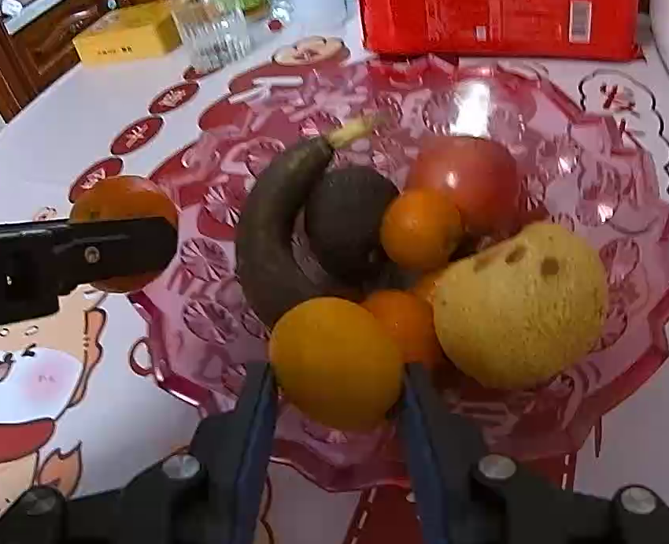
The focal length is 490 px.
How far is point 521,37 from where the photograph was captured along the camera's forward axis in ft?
1.312

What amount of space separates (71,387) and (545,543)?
11.56 inches

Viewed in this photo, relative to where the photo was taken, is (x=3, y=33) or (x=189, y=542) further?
(x=3, y=33)

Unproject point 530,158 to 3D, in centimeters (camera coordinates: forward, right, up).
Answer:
(27.9, 12.3, 7.0)

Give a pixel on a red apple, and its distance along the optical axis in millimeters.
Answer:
[464,173], 239 millimeters

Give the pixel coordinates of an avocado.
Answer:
(350, 219)

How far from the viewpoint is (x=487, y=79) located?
11.36 inches

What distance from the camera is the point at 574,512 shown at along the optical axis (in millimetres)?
66

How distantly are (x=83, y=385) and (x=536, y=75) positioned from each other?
17.87 inches

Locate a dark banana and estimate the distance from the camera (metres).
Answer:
[267,244], 0.242 metres

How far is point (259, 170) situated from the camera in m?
0.301

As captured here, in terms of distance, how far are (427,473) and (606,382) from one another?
111mm

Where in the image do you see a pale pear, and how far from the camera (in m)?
[520, 302], 0.155 m

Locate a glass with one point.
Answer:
[222, 24]

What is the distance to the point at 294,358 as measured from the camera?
11.5 cm

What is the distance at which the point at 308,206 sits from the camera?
0.260 metres

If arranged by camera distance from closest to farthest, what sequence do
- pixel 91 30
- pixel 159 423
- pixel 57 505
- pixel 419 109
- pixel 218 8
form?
pixel 57 505, pixel 159 423, pixel 419 109, pixel 218 8, pixel 91 30

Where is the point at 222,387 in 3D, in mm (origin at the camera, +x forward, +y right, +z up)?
(187, -45, -47)

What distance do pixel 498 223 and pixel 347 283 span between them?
0.286 ft

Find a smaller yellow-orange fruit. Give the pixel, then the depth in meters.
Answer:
(338, 360), 0.112 meters

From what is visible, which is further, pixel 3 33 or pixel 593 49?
pixel 3 33

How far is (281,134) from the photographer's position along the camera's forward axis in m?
0.307

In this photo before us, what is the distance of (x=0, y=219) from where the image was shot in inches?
16.01
